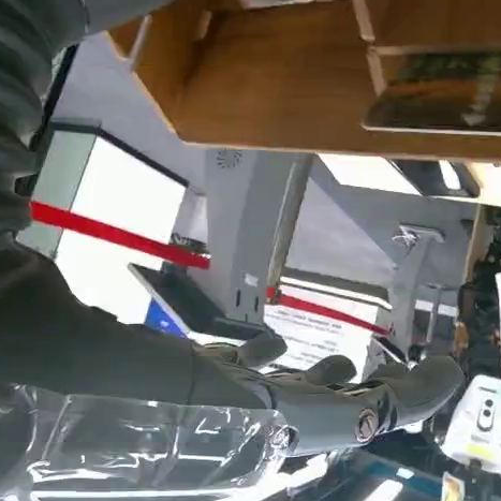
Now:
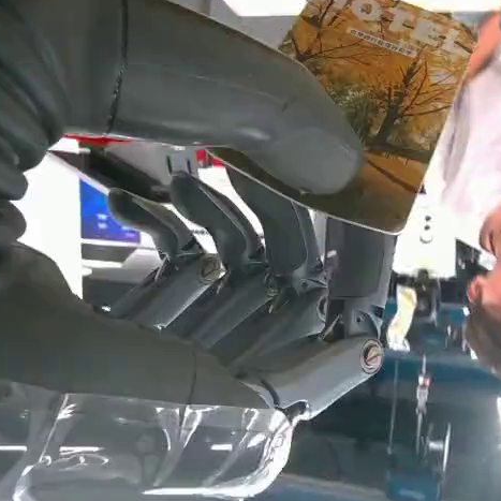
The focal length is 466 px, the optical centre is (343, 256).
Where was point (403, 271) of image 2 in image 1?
[453, 455]
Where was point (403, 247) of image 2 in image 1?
[457, 430]
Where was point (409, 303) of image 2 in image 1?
[455, 495]
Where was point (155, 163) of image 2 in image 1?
[226, 293]
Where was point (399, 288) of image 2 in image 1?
[447, 474]
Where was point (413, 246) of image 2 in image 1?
[470, 429]
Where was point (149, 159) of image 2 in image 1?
[222, 288]
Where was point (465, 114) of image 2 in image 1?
out of view
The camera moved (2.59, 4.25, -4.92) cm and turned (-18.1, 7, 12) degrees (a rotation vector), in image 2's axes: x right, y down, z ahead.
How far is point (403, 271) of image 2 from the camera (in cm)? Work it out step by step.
Same point in image 1: (453, 455)
Lens distortion: small
Corrected for the turn = (453, 455) rotated by (18.1, -7, -12) degrees = (409, 277)
Parallax in x = 409 − 403 = 6 px, too small to triangulate
Depth ≈ 224.1 cm
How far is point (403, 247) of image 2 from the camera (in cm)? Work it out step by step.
Same point in image 1: (457, 430)
Lens distortion: small
Corrected for the turn = (457, 430) rotated by (18.1, -7, -12) degrees = (410, 255)
Parallax in y = 255 − 247 = 8 px, too small to triangulate
Depth ≈ 219.5 cm
